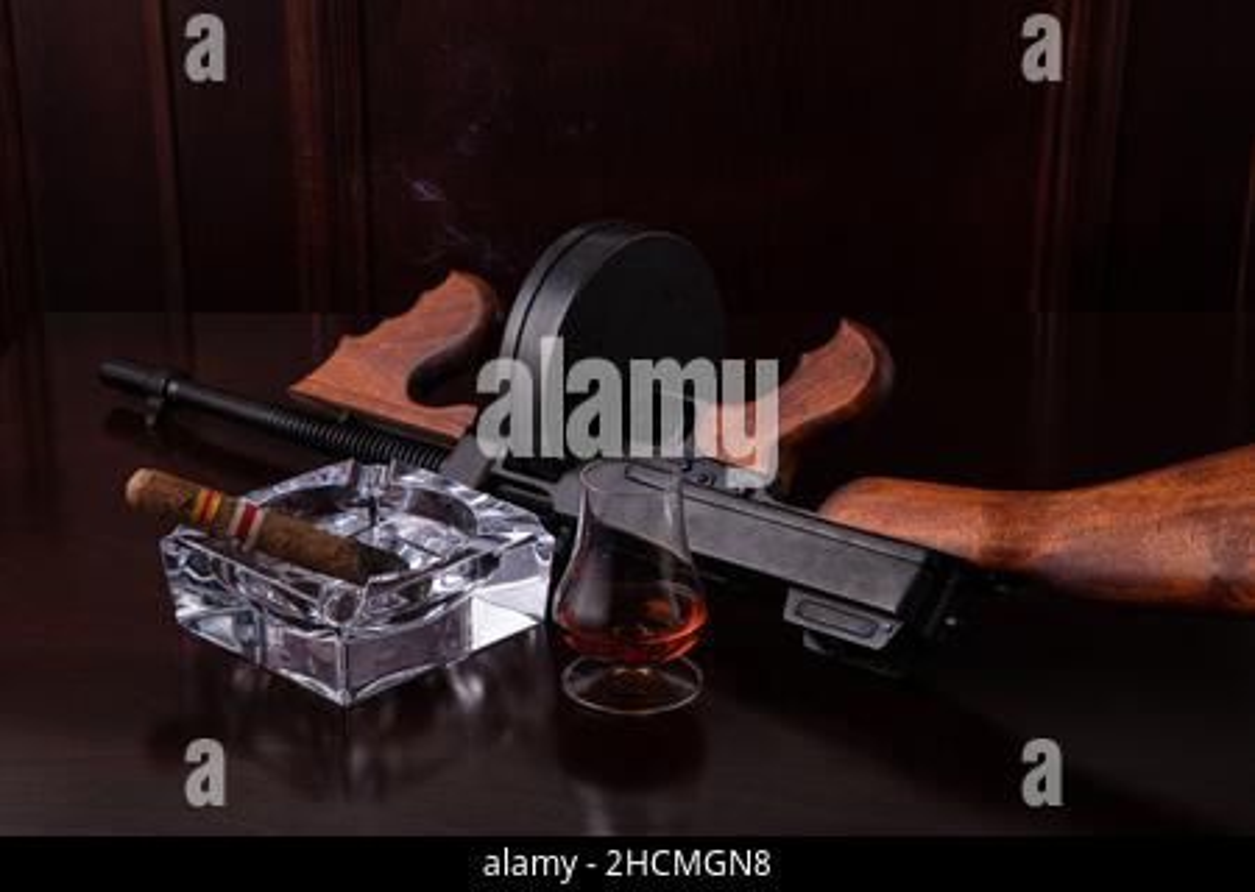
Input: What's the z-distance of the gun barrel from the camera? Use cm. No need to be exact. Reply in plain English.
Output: 159 cm or so.
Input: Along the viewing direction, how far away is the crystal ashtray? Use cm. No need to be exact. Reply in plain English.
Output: Maybe 125 cm.
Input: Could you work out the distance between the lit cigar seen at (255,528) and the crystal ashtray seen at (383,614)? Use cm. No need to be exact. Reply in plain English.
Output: ~8 cm
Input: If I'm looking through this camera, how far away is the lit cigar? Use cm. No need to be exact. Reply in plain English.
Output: Roughly 128 cm.
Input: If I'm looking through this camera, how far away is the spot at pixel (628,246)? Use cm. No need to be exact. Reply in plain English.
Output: I'd say 146 cm.
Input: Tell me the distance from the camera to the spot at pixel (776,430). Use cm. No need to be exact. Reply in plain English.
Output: Somewhere near 145 cm.
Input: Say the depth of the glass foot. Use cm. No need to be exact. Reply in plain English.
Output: Maybe 127 cm.
